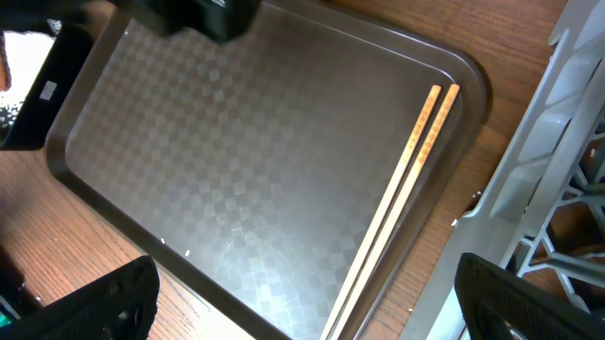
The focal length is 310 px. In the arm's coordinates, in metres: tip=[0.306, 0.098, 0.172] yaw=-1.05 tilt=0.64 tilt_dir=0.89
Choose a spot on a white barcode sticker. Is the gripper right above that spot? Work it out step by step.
White barcode sticker: at (51, 85)
Where the gripper would land: (353, 241)
Error right in the image ≈ -0.347 m
Error up in the image ≈ 0.171 m
Image right, in the arm's axes = (cos(yaw), sin(yaw)) = (cos(-1.05), sin(-1.05)) = (0.498, -0.867)
Image up, in the arm's axes = (-sin(yaw), cos(yaw)) = (0.867, 0.498)
Move = error right * image right + error up * image up = -0.347 * (0.498, -0.867) + 0.171 * (0.867, 0.498) = (-0.025, 0.386) m
Goal = tip + move = (0.306, 0.098) + (-0.025, 0.386) = (0.281, 0.484) m
Length of the move = sqrt((-0.025)^2 + 0.386^2) = 0.387 m
Lined up (within 0.02 m)? 0.387 >= 0.02, so no
